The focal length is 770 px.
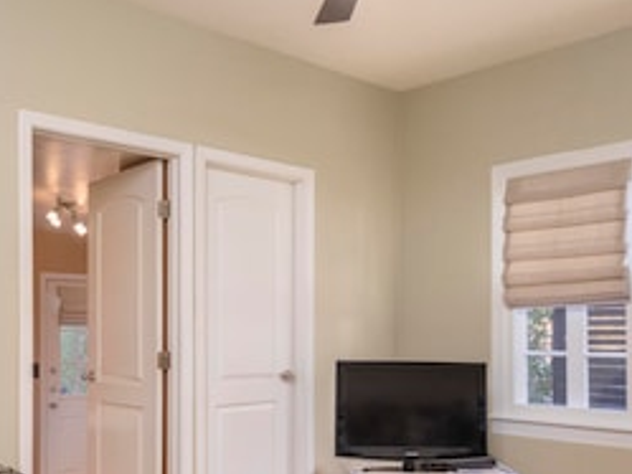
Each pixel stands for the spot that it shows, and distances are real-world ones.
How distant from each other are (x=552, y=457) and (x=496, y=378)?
21.6 inches

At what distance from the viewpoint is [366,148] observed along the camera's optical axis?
503 cm

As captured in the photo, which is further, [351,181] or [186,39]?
[351,181]

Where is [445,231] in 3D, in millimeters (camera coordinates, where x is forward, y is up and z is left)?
(4921, 15, -800)

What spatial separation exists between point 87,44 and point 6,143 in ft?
2.15

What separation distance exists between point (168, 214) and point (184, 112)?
0.52 m

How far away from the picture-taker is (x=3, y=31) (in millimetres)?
3343

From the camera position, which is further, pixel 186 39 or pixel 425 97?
pixel 425 97

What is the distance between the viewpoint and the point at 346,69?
15.9 ft

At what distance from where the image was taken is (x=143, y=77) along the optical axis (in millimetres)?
3842

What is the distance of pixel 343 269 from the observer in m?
4.78

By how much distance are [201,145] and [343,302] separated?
53.4 inches

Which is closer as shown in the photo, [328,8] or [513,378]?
[328,8]

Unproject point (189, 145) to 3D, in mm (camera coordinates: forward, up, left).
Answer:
(3996, 456, 658)

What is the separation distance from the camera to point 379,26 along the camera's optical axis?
419 cm

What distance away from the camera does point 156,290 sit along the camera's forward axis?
3.98m

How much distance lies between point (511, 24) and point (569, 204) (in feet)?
3.29

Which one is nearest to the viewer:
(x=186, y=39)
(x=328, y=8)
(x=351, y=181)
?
(x=328, y=8)

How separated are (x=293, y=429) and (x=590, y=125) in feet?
7.74

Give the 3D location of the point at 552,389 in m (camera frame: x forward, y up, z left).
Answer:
(4.41, -0.88, -1.34)

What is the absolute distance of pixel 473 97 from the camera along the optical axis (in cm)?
490

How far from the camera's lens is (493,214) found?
15.4 feet

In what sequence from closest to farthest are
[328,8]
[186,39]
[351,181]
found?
1. [328,8]
2. [186,39]
3. [351,181]
